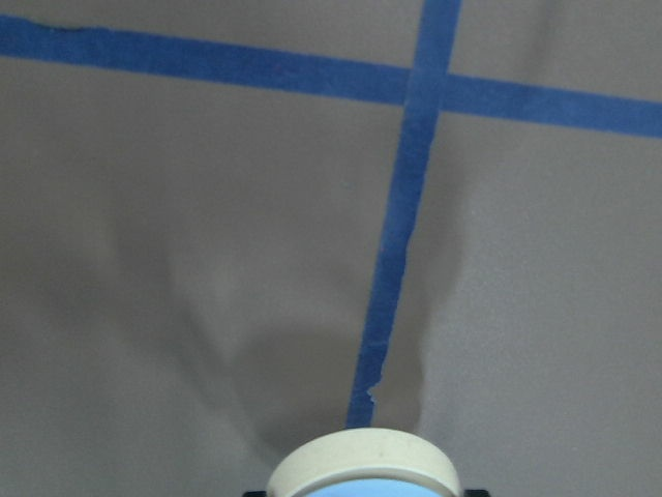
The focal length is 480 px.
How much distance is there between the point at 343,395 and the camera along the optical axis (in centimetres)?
18.0

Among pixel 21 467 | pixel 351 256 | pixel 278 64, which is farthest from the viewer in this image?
pixel 21 467

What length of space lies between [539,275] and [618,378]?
2.38 inches

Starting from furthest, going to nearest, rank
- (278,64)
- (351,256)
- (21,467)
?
(21,467) → (351,256) → (278,64)

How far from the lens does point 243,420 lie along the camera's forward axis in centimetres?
18.2

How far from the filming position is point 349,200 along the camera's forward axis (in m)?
0.15

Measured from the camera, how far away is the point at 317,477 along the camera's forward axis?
0.454 feet

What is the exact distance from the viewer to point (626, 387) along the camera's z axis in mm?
185

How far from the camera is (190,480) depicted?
0.20 metres

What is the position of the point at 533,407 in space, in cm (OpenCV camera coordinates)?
(7.9, 6.1, 18.7)

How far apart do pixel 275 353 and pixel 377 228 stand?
0.190 feet

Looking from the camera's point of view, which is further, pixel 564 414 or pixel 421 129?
pixel 564 414

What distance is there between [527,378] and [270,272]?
0.10 meters

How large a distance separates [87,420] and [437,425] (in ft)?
0.44

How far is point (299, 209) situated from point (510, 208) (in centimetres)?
6.6

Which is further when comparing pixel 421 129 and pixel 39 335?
pixel 39 335

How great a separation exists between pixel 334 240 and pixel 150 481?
5.11 inches

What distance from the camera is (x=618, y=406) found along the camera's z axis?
189mm

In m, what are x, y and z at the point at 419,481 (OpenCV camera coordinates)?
(0.025, 0.066, 0.137)

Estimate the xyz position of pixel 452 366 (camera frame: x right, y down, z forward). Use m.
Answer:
(0.044, 0.042, 0.176)

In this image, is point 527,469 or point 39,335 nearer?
point 39,335

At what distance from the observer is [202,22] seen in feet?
0.42

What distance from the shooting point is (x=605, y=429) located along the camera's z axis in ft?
0.63
